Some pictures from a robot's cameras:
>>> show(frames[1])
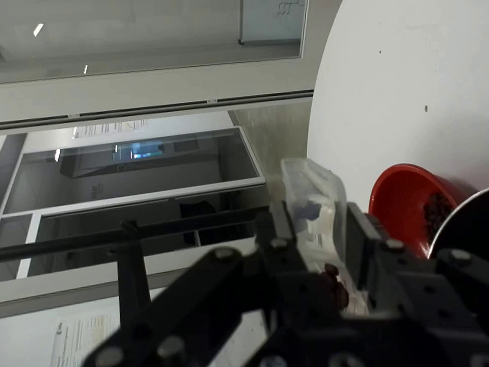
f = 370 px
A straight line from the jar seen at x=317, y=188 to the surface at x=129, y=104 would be 152.7 centimeters long.
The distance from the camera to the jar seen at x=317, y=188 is 17.0 centimeters.
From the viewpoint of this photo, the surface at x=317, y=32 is 165.9 centimeters away.
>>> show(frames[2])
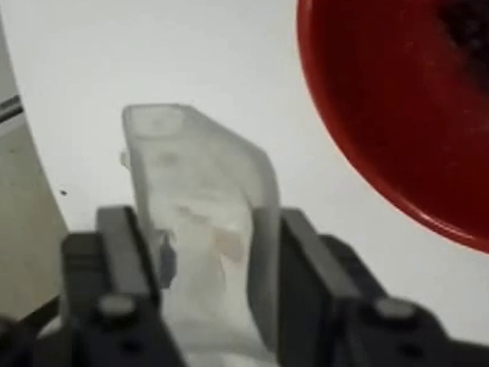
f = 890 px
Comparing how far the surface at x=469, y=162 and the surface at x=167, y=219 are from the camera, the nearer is the surface at x=167, y=219.
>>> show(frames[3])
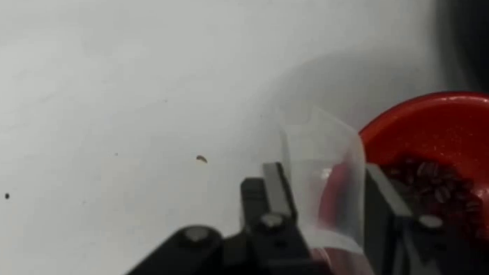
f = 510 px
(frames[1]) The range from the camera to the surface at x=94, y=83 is 151.5 centimeters.
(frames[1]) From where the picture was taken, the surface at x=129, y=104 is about 156.8 centimeters away.
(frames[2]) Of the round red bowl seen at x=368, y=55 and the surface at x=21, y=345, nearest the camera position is the surface at x=21, y=345.
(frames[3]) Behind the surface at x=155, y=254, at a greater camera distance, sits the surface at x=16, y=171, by 17.6 centimeters.
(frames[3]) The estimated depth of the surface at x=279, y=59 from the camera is 31.7 centimeters.
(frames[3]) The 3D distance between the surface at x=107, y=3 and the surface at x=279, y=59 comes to 10.8 centimeters.
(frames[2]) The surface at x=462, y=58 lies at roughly 41.8 centimeters from the camera.
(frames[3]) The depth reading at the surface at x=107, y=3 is 30.1 centimeters.
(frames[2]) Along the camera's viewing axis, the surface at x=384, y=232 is 50.4 centimeters out.
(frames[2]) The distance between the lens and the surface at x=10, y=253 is 219.8 centimeters.
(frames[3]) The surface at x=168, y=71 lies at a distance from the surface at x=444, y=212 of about 18.8 centimeters.
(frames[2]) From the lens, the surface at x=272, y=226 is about 17.1 centimeters away.
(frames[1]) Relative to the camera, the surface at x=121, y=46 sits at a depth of 154.0 centimeters.
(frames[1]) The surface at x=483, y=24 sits 32.6 centimeters from the camera.
